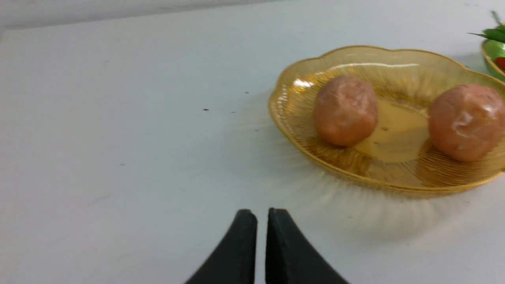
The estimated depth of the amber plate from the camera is 0.440 m.
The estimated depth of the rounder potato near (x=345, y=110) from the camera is 0.334 m.
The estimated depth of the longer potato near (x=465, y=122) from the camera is 0.315 m.
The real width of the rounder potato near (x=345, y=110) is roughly 0.063 m.
